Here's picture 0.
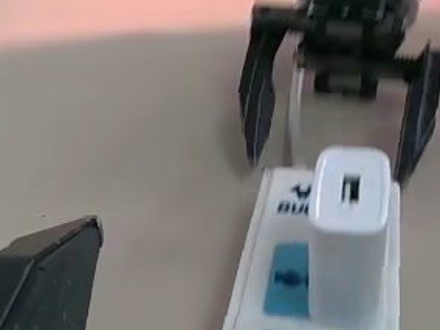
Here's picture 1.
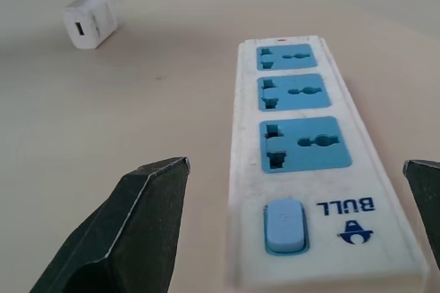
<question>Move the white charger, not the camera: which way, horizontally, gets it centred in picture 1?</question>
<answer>right</answer>
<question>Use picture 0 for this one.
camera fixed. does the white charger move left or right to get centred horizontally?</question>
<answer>left</answer>
